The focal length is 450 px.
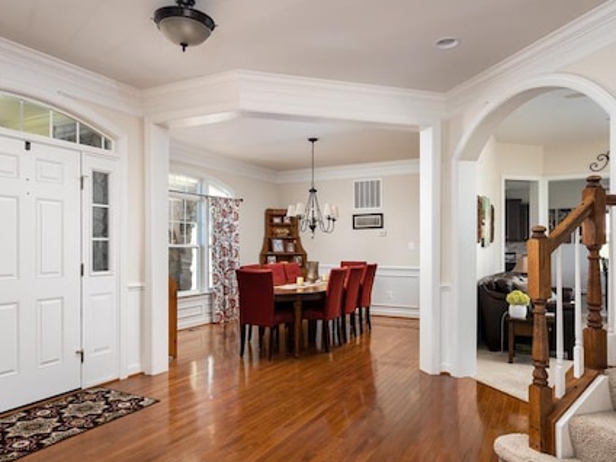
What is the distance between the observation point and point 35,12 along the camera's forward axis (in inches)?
110

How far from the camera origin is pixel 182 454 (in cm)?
265

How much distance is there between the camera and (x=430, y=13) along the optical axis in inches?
111

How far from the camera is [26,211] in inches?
136

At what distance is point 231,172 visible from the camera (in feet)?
25.0

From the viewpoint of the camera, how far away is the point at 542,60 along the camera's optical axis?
326 centimetres

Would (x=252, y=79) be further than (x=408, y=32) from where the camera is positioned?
Yes

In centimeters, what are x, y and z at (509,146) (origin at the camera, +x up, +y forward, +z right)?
(124, 661, 293)

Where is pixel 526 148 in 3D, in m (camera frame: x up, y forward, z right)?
(1.21, 6.71, 3.22)

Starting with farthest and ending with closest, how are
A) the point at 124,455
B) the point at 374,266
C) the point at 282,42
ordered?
the point at 374,266 > the point at 282,42 > the point at 124,455

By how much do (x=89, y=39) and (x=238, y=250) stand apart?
15.8ft

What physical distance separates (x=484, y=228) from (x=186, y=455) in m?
4.53

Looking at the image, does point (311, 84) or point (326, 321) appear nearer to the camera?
point (311, 84)

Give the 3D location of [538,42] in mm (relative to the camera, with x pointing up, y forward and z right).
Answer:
(1327, 3215, 1624)

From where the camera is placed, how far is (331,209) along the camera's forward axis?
646cm

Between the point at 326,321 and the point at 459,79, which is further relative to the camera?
the point at 326,321

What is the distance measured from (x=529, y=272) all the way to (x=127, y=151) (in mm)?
3520

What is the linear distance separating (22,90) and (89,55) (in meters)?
0.55

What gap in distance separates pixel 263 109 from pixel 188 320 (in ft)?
13.2

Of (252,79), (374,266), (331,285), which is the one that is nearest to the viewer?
(252,79)

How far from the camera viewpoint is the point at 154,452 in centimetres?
267

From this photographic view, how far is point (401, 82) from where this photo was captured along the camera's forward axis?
13.2ft

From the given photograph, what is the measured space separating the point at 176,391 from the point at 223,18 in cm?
290
